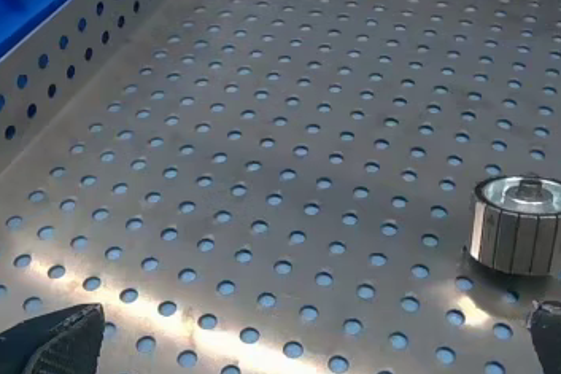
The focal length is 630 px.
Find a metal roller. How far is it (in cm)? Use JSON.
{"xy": [526, 217], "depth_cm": 22.0}
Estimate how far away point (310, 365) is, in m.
0.224
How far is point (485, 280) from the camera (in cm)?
24.5
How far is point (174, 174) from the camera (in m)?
0.297
